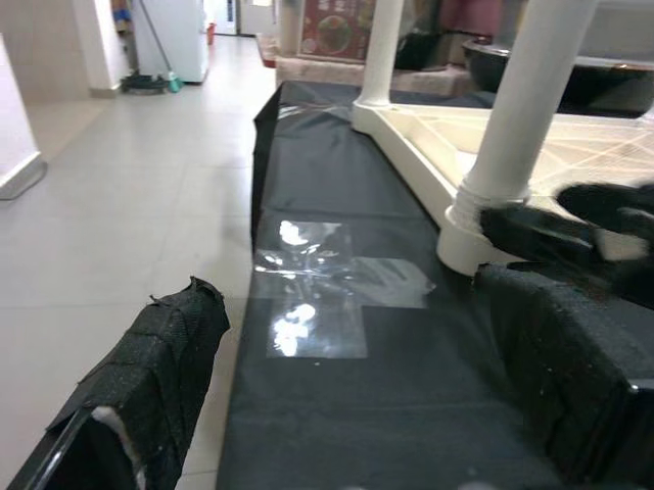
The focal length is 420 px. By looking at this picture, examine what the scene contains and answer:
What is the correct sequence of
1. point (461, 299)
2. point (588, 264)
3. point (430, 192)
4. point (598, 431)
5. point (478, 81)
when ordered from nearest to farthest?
point (598, 431), point (588, 264), point (461, 299), point (430, 192), point (478, 81)

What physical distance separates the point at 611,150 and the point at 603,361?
0.578 metres

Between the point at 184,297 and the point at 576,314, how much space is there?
7.6cm

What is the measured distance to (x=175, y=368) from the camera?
74mm

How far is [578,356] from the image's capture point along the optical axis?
2.64 inches

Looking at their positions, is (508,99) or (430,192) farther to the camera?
(430,192)

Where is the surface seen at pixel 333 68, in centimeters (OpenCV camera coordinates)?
(1.1, -44.3, 104.0)

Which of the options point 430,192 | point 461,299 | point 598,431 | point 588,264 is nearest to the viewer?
point 598,431

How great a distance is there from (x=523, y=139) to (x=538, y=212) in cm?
4.6

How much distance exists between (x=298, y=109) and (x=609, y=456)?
23.92 inches

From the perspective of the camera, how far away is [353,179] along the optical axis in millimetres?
421

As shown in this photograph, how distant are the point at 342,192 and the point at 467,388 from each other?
0.227 m

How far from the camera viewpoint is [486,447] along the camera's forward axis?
7.11 inches

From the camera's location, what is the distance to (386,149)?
0.486m

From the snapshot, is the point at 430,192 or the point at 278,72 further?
the point at 278,72

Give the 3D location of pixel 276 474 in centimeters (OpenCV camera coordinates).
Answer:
(-2.1, 9.1, 16.2)

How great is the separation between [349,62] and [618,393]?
111.7cm

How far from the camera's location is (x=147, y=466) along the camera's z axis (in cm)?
6.7

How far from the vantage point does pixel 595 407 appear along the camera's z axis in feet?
0.207

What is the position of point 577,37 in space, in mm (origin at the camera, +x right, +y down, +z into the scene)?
(131, -109, 215)

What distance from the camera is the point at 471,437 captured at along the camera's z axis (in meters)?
0.184

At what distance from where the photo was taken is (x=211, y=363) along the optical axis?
0.092 m

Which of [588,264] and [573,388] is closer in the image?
[573,388]
